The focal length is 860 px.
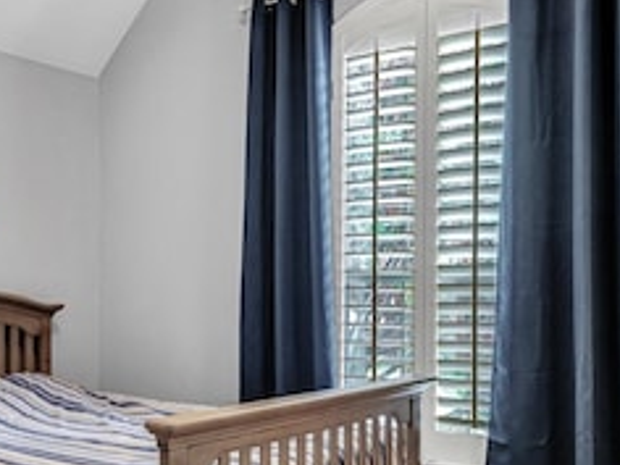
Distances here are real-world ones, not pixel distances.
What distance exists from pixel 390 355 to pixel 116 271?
4.87 ft

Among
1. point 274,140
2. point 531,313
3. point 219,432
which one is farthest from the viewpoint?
point 274,140

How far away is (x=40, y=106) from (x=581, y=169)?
239 cm

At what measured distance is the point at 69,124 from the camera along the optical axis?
4109 mm

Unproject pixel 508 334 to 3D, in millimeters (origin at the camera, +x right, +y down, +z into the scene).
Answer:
(631, 345, 3000)

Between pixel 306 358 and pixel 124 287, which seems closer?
pixel 306 358

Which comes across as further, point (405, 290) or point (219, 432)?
point (405, 290)

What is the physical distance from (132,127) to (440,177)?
159 cm

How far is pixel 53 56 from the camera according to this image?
13.1 feet

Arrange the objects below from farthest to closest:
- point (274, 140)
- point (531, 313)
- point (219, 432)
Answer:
point (274, 140) > point (531, 313) > point (219, 432)

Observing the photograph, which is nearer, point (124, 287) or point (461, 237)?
point (461, 237)

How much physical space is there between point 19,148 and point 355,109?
154 cm

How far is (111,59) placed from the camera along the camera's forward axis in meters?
4.24

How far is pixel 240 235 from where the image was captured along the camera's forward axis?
3.76m

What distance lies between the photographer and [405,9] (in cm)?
346

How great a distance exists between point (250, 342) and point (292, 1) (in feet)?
4.54

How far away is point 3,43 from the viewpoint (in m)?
3.75

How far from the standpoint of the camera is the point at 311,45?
3.49 metres

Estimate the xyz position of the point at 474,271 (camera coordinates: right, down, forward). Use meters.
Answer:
(0.56, 0.15, 3.22)

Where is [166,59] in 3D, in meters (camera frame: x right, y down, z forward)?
(-0.68, -0.81, 4.05)

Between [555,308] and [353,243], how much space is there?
829 millimetres

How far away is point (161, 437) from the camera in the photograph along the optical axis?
1.75 m

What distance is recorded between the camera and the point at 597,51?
2.97 metres
